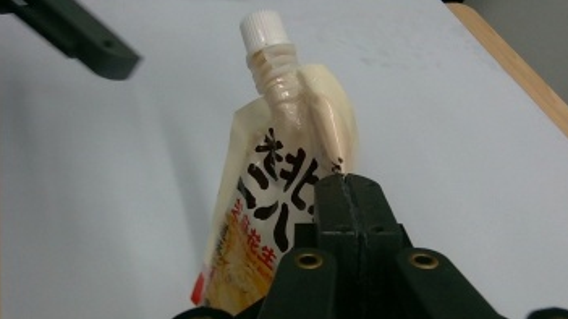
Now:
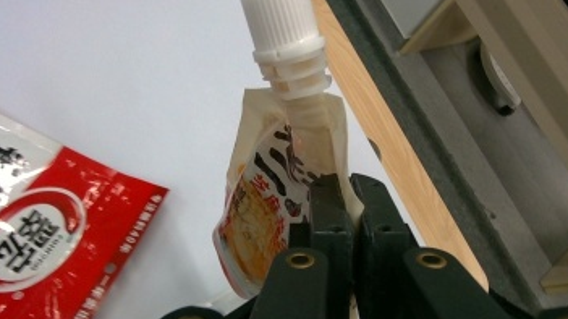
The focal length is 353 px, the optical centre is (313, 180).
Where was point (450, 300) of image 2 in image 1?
on the gripper
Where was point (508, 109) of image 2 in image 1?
out of view
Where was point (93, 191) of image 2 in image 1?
out of view
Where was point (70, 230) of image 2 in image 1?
out of view
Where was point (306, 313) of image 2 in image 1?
on the gripper
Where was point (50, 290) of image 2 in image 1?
out of view
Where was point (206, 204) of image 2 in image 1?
out of view
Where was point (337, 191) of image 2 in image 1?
on the gripper
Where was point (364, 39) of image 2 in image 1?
hidden
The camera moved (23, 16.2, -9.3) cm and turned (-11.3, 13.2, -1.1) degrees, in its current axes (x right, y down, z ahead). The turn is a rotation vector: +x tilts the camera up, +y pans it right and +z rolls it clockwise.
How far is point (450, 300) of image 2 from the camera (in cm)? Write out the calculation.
In image 1: it moves with the camera, so can't triangulate
Depth: about 5.8 cm
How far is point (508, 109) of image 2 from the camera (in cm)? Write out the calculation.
In image 1: out of view, so can't triangulate
Depth: about 172.1 cm
